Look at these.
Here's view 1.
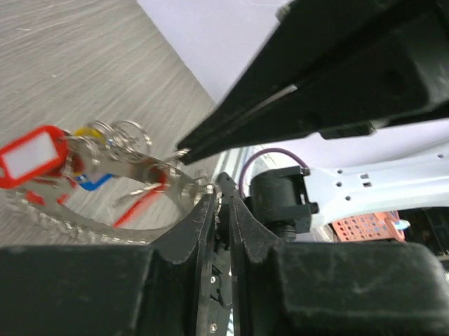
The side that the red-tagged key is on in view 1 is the left.
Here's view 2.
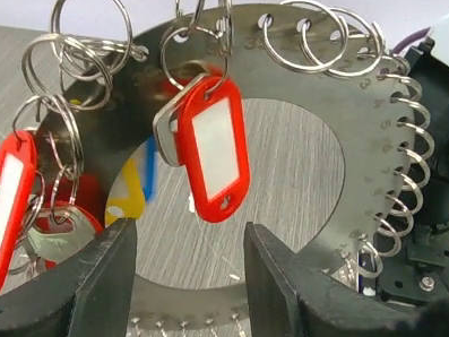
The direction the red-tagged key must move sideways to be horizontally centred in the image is right.
